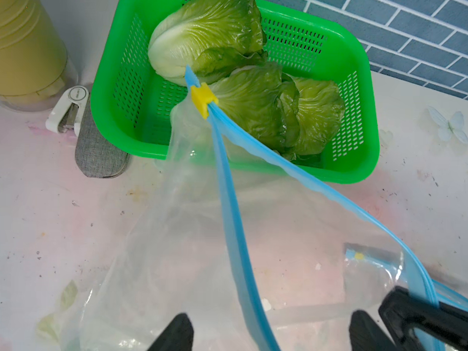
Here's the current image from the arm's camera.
Suppose the picture is rotated 180 degrees. Which side of the gripper would the grey pouch then be on, left or right?
[A] left [B] right
[B]
Counting everything to the gripper's right as seen by the camera, is the grey pouch one of the things counted?
[A] yes [B] no
[B]
